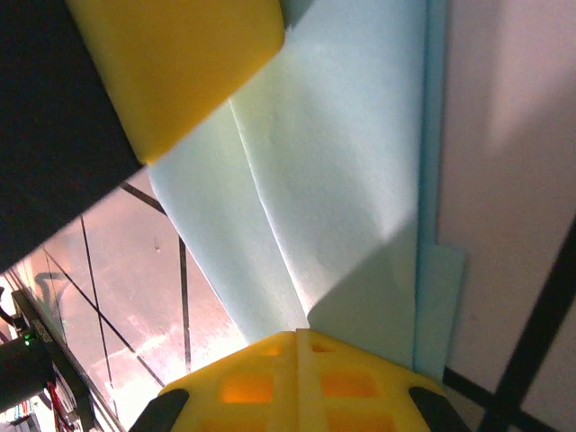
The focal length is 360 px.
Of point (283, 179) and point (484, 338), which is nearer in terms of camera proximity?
point (484, 338)

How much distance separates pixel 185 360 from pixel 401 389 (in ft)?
0.37

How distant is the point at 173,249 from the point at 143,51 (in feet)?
0.30

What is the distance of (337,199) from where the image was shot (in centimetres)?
7.4

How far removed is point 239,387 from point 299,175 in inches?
1.81

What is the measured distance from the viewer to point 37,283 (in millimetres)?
340

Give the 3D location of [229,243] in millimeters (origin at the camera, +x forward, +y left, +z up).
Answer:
(105, 17, -7)

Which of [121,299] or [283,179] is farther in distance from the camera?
[121,299]

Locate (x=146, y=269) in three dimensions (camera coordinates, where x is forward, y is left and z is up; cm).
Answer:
(15.2, 6.1, -2.1)

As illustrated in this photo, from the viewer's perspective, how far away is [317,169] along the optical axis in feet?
0.25

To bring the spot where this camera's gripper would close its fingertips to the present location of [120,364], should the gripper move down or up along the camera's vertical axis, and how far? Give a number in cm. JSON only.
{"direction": "down", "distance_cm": 5.5}

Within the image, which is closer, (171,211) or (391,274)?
(391,274)

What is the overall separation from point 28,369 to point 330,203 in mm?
397

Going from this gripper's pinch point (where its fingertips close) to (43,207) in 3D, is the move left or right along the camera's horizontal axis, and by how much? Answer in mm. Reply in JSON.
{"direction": "left", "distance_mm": 39}

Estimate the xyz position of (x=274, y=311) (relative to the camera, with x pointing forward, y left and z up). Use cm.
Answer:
(10.0, 0.4, -2.6)

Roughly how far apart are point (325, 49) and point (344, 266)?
0.04 m

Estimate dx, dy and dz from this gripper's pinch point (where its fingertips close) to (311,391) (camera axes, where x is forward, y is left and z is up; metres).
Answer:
(-0.031, -0.002, 0.004)

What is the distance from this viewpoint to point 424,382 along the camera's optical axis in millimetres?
65

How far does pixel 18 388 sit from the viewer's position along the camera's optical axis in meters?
0.33

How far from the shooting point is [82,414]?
0.32 metres

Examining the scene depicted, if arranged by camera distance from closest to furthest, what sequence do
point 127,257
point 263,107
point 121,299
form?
point 263,107 < point 127,257 < point 121,299

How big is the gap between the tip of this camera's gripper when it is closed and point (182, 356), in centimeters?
7.8

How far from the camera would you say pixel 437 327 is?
6.6 centimetres

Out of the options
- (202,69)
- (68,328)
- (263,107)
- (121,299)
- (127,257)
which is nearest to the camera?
(202,69)

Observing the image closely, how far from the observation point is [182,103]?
54mm

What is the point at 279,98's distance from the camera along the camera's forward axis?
76 millimetres

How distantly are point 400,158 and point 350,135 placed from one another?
0.01 m
